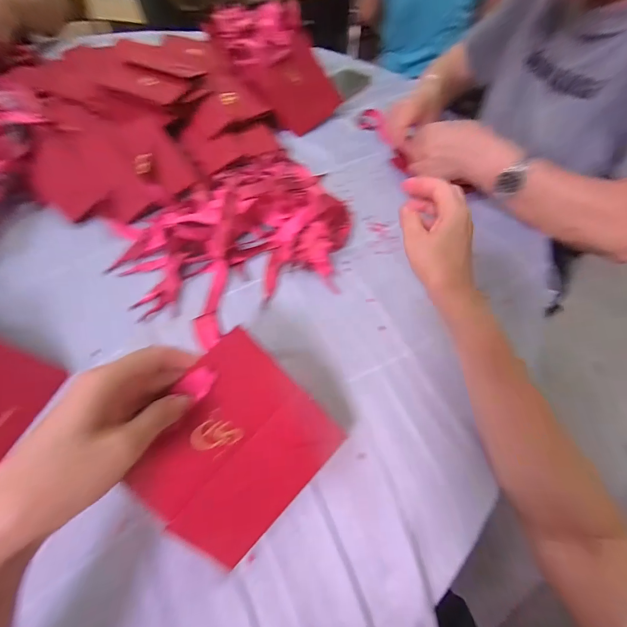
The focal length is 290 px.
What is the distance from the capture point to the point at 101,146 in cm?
44.6

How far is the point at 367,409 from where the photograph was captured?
0.298 metres

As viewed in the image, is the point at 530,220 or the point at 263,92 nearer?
the point at 530,220

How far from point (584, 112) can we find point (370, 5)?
188.7 cm

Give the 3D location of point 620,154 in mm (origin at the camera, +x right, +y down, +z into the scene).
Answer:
(392, -204, 377)

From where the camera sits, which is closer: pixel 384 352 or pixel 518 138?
pixel 384 352

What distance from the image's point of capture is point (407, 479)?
0.268 m

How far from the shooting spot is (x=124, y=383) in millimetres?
178

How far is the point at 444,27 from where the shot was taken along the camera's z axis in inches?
39.44

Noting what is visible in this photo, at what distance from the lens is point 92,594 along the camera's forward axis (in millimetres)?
226

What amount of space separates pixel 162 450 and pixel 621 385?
7.032 ft

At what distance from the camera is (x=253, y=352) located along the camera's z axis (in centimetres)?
23.8

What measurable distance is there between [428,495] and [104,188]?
22.30 inches

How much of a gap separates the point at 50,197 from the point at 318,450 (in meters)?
0.522

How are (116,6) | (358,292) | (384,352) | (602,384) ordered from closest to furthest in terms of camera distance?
(384,352), (358,292), (116,6), (602,384)

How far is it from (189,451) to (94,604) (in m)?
0.139

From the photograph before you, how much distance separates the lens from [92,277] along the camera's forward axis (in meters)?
0.382

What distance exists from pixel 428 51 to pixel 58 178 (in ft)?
4.073

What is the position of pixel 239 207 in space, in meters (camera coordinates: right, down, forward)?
(-0.103, -0.147, 0.412)

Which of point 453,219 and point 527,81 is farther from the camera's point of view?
point 527,81

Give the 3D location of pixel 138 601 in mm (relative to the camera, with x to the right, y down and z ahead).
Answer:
(-133, 219, 224)

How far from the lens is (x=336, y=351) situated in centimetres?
33.4

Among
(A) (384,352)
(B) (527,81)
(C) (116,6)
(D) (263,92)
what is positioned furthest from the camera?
(C) (116,6)
